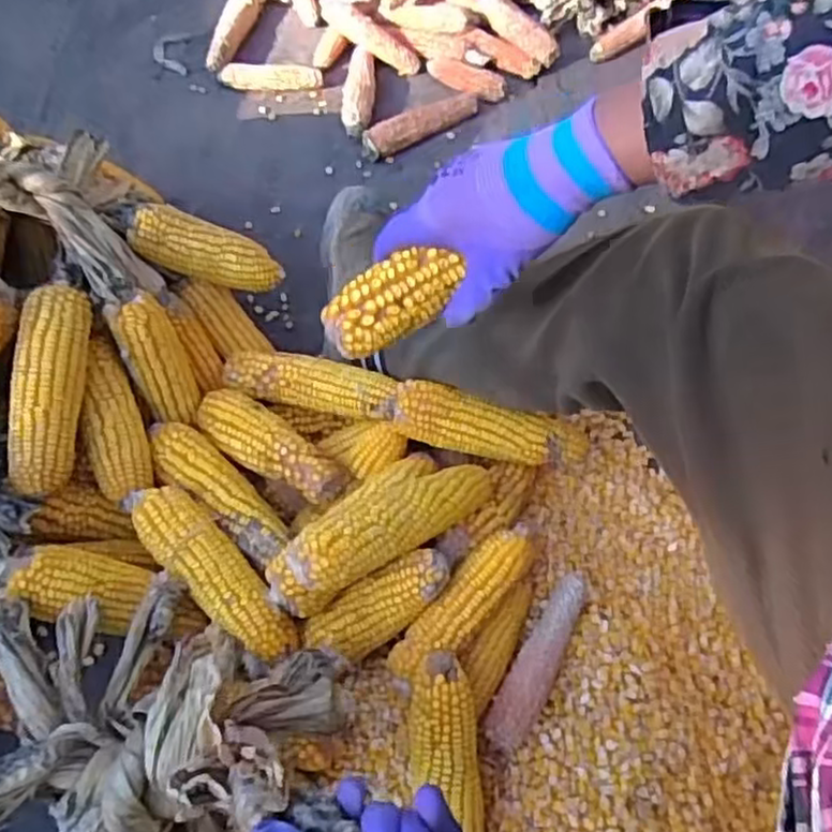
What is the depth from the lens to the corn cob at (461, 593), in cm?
64.6
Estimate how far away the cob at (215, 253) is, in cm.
79.8
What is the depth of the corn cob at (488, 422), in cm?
73.3
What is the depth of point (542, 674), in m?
0.645
